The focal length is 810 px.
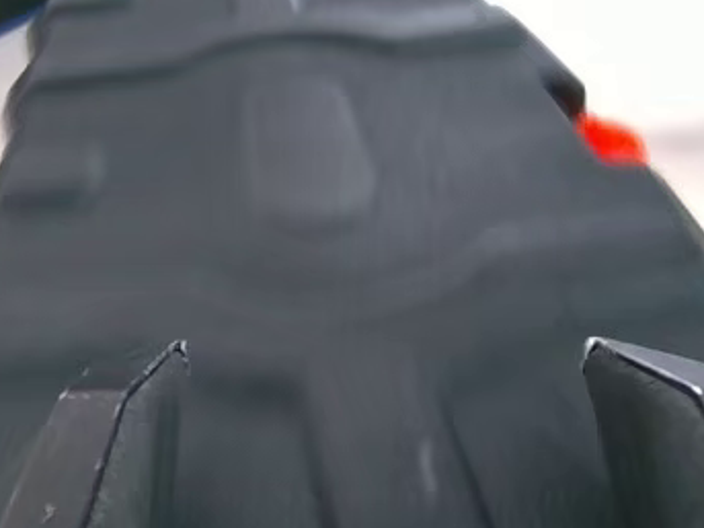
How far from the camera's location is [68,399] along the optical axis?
76 mm

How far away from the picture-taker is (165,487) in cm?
8.5

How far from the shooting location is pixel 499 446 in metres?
0.106

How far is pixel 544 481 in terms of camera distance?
0.101 metres

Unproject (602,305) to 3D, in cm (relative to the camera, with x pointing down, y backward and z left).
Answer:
(0.7, -13.1, -4.0)

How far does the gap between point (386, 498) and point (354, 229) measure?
0.059 meters

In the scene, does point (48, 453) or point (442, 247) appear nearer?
point (48, 453)

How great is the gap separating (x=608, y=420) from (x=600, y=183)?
0.239 ft

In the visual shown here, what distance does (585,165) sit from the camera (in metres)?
0.162

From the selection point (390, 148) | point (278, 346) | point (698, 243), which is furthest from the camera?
point (390, 148)

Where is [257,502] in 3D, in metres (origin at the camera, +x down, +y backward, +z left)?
(0.030, -0.100, 0.012)

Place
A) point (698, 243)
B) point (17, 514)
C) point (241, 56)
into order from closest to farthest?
point (17, 514)
point (698, 243)
point (241, 56)

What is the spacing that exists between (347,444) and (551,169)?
79 millimetres

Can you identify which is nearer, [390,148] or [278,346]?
[278,346]

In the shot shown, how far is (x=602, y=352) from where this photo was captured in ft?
0.313

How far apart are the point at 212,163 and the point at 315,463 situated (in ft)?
0.267

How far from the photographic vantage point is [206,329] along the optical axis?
126 mm

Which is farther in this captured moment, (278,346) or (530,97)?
(530,97)

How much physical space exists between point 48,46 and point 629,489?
18.8 cm

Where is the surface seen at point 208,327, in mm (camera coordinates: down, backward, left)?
(10, -126, 22)

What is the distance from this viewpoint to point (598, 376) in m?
0.097

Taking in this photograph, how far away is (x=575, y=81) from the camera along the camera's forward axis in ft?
0.661

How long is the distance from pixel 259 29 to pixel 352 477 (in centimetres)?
14.2
